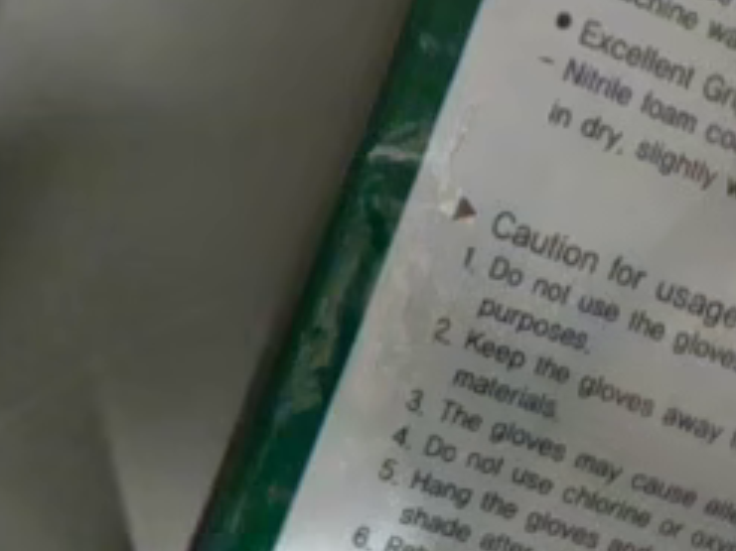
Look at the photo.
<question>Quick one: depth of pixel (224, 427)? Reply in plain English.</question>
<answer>Estimated at 9.9 cm.</answer>
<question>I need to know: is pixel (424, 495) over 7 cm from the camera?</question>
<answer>Yes.</answer>
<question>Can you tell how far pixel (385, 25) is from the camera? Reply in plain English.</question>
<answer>It's roughly 9.4 cm from the lens.</answer>
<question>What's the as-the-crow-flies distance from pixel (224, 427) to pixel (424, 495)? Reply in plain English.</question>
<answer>Best guess: 2.1 cm.</answer>
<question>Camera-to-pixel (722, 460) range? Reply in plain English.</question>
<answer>It's about 8.9 cm away.</answer>
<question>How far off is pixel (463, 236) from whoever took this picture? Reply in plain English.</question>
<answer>I'd estimate 9.0 cm.</answer>
